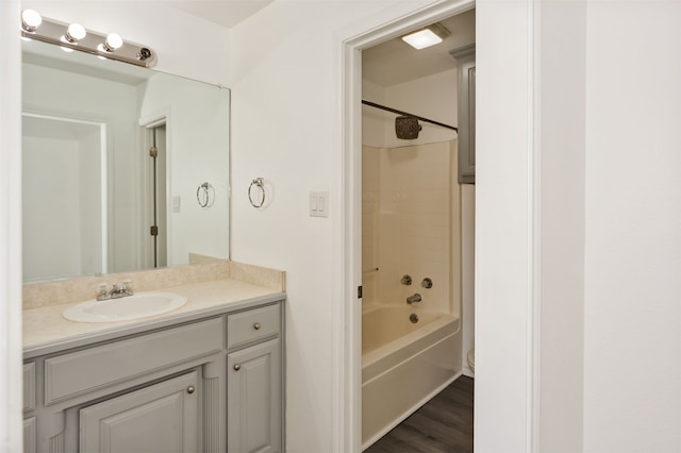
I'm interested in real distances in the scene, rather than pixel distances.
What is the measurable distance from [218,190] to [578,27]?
188 centimetres

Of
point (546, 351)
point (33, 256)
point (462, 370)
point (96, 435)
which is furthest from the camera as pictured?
point (462, 370)

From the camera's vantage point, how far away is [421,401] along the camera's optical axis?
253 centimetres

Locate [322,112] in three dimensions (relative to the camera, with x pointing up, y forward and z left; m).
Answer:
(0.52, 1.77, 0.08)

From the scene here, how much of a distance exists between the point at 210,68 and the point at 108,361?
1649mm

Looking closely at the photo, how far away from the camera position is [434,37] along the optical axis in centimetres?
241

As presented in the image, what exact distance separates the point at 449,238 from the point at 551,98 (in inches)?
80.2

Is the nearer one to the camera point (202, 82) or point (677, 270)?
point (677, 270)

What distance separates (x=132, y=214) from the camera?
203 centimetres

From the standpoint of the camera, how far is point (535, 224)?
3.53ft

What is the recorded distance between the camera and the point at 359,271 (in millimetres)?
1748

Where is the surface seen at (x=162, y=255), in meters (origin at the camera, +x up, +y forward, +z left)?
(-0.16, 2.12, 0.97)

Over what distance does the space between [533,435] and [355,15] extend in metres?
1.63

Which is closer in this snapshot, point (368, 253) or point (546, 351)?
point (546, 351)

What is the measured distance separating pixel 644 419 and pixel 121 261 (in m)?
2.25

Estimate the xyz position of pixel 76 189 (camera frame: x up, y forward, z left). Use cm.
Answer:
(17, 182, 124)

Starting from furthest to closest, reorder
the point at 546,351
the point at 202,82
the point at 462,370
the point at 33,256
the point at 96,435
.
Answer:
the point at 462,370, the point at 202,82, the point at 33,256, the point at 96,435, the point at 546,351

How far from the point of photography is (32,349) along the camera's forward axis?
1.24 m

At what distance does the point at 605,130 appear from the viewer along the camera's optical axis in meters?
1.32

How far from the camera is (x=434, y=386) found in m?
2.67

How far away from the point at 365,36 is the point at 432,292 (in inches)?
86.4

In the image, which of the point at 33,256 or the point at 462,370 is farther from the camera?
the point at 462,370

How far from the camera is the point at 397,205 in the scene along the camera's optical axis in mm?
3441
